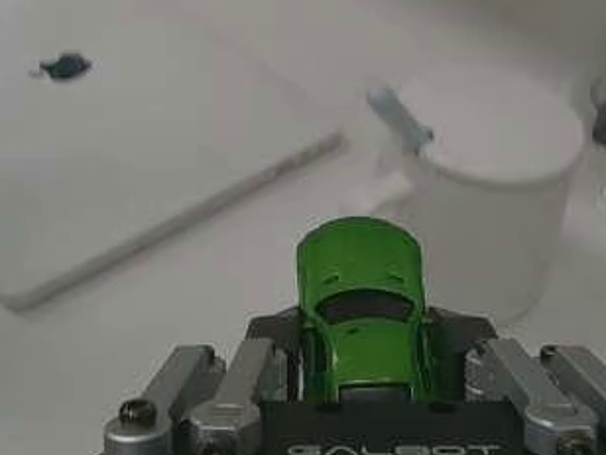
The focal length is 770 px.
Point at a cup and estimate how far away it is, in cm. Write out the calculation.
Location: (481, 192)
Edge pixels: (380, 156), (561, 216)
Span in pixels = √((561 - 380)² + (216 - 156)²) = 191 px
Actual span ≈ 8.3 cm
Depth = focal length · actual span / span in pixels = 770 · 8.3 / 191 = 33.5 cm
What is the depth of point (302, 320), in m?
0.199
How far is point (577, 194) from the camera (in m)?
0.441
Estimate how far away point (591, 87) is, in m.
0.506
